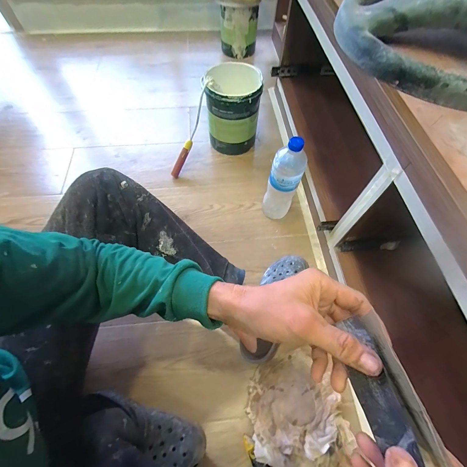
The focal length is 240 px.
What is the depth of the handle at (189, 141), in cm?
72.1
